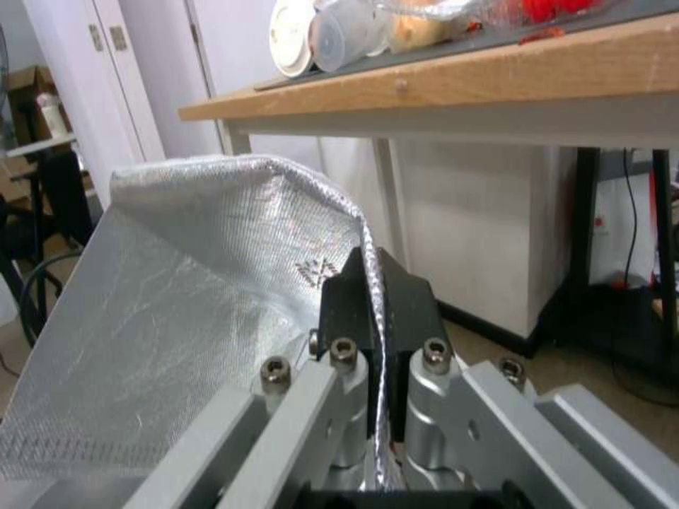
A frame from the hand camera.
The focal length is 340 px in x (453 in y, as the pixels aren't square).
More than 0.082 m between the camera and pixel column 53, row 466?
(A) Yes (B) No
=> (A)
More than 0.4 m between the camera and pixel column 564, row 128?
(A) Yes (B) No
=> (B)
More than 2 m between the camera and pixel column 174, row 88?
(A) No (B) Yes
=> (A)
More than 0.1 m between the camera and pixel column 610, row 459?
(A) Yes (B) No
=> (B)
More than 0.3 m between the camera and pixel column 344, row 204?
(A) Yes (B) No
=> (B)
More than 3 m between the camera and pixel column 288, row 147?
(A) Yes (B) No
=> (B)
